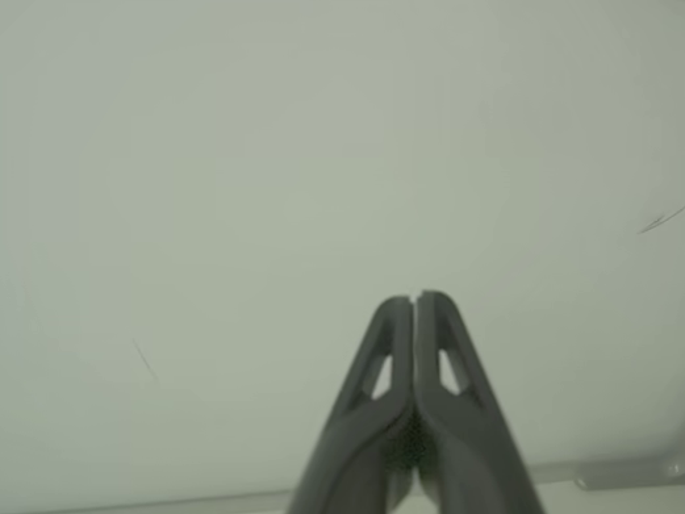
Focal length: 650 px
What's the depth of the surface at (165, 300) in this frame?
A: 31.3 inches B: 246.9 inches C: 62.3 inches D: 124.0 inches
A
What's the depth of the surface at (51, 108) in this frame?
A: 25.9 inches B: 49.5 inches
A
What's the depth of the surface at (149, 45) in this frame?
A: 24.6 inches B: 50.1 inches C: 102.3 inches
A
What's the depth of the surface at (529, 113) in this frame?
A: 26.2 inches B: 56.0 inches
A
